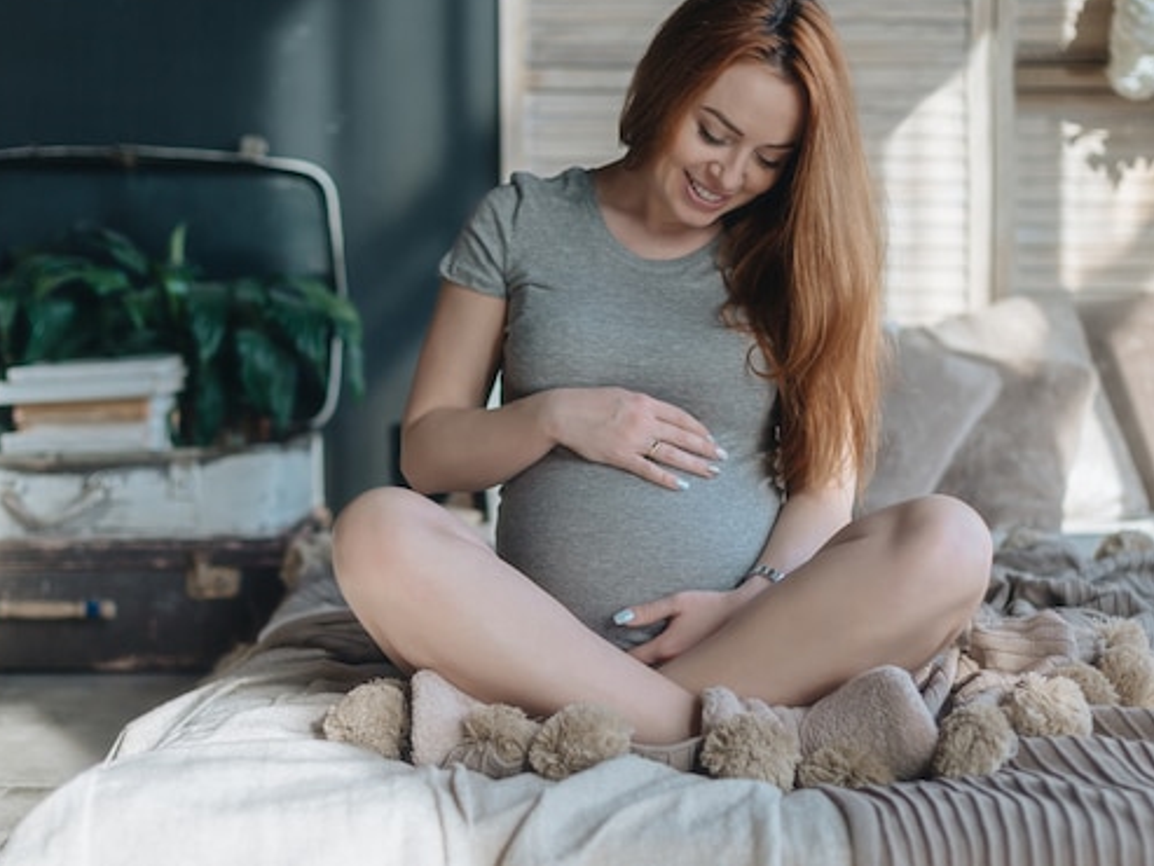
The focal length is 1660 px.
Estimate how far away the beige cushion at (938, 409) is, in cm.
321.3
